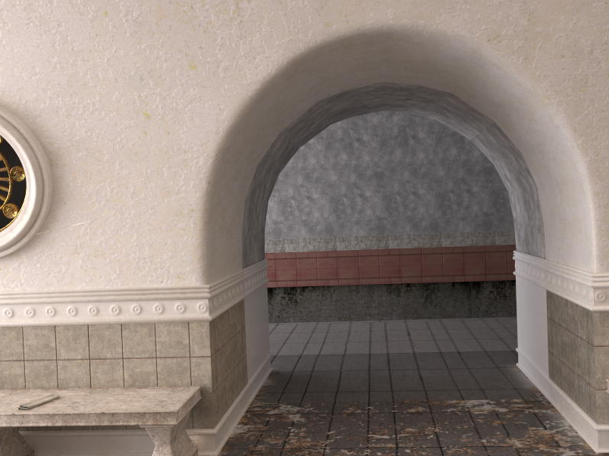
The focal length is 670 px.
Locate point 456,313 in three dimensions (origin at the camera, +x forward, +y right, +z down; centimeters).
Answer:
(1282, 290, 165)

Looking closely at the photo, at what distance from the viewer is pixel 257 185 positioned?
647cm

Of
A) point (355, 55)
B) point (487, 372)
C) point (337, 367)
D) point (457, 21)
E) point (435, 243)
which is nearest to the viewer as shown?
point (457, 21)

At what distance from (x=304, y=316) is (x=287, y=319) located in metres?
0.35

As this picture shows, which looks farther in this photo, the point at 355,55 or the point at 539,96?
the point at 355,55

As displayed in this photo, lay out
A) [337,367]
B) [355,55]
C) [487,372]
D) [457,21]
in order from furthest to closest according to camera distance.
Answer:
1. [337,367]
2. [487,372]
3. [355,55]
4. [457,21]

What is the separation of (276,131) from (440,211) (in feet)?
24.1

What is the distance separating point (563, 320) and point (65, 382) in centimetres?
386

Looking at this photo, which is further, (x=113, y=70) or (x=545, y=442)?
(x=545, y=442)

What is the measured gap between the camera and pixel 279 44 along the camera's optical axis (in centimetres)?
425

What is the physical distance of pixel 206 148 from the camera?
464cm

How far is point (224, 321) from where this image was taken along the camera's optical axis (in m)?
5.33

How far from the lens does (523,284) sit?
6.75 m

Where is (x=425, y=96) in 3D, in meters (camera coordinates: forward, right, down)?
(6.37, 1.16, -1.25)

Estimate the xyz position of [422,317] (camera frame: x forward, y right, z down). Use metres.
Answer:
(12.89, 2.28, 1.73)

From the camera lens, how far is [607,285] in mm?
4530

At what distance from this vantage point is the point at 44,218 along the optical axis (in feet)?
16.0

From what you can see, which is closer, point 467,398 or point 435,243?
point 467,398

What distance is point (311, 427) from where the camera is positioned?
539 cm

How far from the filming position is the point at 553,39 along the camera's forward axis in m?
4.12

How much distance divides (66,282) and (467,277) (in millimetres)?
9126

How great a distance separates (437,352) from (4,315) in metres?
4.87

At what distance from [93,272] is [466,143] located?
864 cm
